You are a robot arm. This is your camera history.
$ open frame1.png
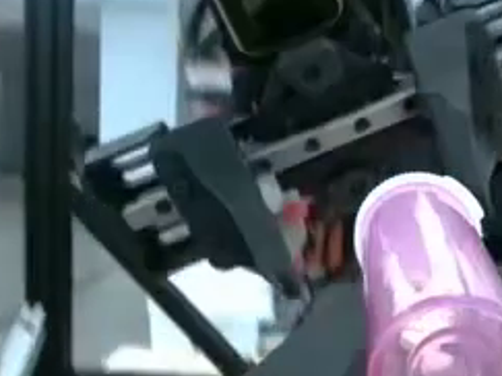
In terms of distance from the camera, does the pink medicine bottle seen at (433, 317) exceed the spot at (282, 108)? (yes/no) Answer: No.
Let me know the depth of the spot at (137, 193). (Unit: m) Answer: 0.258 m.
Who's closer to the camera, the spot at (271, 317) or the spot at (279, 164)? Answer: The spot at (279, 164).
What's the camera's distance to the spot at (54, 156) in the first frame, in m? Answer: 0.669 m.
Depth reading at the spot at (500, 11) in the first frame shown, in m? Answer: 0.235 m.
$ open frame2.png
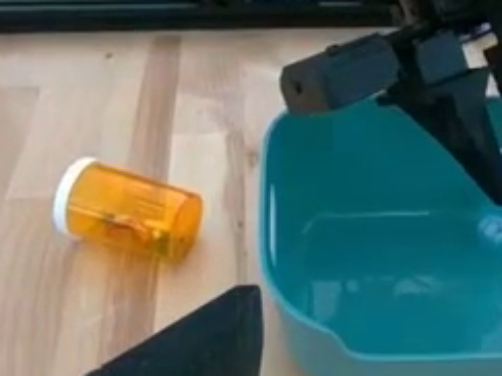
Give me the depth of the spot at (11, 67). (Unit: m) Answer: 0.521 m.
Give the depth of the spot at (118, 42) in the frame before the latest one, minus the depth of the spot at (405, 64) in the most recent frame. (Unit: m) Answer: 4.666 m.
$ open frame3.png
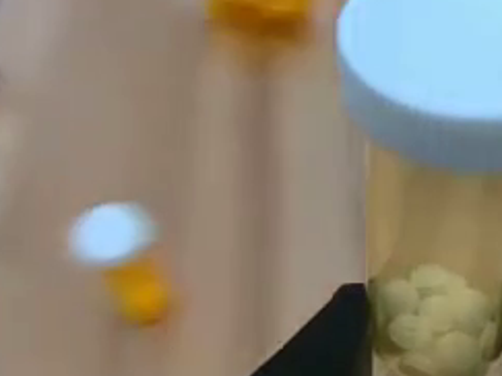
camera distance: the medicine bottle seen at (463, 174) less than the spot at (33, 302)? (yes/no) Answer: Yes.
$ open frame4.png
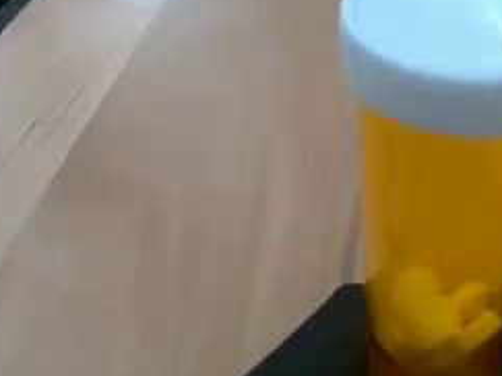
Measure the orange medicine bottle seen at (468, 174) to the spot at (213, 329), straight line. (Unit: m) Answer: 0.066 m.
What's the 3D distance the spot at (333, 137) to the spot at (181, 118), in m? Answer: 0.038 m.
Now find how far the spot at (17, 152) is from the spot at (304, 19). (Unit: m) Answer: 0.080 m.
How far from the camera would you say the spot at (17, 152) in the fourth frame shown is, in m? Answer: 0.165 m.
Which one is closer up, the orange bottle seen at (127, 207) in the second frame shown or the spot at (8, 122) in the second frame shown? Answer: The orange bottle seen at (127, 207) in the second frame shown.
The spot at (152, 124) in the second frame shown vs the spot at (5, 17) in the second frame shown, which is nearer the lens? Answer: The spot at (152, 124) in the second frame shown.
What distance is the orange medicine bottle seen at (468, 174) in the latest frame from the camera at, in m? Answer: 0.064 m.
